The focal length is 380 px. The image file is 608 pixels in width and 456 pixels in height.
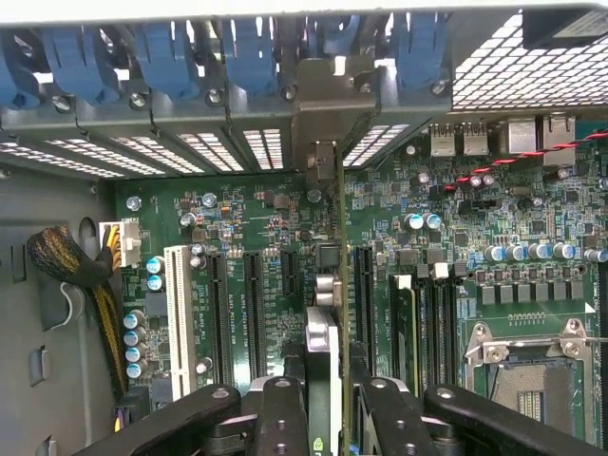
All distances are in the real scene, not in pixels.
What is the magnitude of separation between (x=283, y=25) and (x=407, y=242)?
0.148 metres

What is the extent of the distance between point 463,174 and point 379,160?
55 mm

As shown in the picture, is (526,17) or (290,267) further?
(290,267)

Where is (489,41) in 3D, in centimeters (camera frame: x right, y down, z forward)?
(5.4, -5.5, 10.7)

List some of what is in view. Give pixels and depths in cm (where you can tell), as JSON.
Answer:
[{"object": "green motherboard", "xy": [238, 218], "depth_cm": 21.1}, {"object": "gpu", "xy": [326, 328]}]

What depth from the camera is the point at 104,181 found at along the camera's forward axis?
202 millimetres

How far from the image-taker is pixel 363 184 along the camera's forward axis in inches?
8.36

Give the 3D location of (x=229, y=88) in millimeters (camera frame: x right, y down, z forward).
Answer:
(-20, -38, 100)

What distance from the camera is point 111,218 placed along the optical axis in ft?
0.689

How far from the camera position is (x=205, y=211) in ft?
0.688

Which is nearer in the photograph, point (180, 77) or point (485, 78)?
point (180, 77)

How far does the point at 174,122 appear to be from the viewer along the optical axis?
10.3cm

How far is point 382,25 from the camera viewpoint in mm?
93

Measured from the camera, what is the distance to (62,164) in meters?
0.150

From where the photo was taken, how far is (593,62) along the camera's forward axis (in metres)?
0.126

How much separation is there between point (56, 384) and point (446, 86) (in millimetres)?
190

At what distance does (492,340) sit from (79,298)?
219 mm

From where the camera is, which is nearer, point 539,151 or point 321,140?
point 321,140
